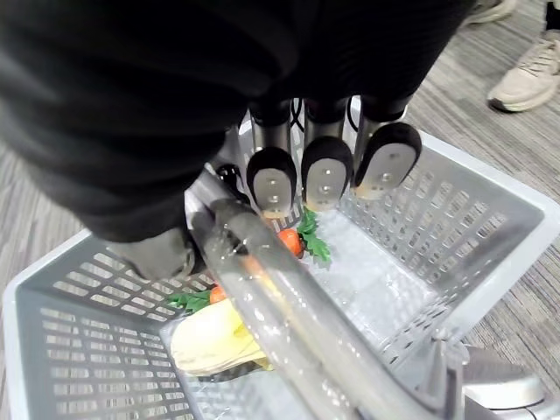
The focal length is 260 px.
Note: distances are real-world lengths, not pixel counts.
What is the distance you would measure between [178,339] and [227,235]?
248mm

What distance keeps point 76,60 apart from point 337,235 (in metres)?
0.387

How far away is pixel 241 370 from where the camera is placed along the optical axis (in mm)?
338

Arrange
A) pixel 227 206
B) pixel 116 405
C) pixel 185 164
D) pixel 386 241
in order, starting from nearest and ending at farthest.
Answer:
pixel 185 164
pixel 227 206
pixel 116 405
pixel 386 241

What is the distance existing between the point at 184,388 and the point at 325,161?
0.361 m

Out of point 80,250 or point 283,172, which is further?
point 80,250

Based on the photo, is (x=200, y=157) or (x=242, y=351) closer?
(x=200, y=157)

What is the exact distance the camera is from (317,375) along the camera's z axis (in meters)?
0.072

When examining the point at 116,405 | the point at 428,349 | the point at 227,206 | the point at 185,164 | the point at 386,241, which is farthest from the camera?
the point at 386,241

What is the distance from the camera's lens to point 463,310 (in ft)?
0.525

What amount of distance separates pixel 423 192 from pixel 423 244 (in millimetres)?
74

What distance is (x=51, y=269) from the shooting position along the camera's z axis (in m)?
0.251

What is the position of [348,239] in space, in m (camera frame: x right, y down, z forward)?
(0.113, 0.029, 0.397)

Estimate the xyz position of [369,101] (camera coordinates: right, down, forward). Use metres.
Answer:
(0.034, -0.042, 0.095)

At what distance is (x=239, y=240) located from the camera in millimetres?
91

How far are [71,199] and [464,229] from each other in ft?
0.952

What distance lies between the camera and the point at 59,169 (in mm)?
55

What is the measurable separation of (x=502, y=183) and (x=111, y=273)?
14.81 inches

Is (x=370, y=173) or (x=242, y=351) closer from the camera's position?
(x=370, y=173)

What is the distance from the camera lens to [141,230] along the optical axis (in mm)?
77

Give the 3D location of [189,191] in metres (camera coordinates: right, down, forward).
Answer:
(-0.034, -0.012, 0.107)

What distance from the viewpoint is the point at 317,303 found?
0.255ft

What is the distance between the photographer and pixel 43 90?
43 millimetres
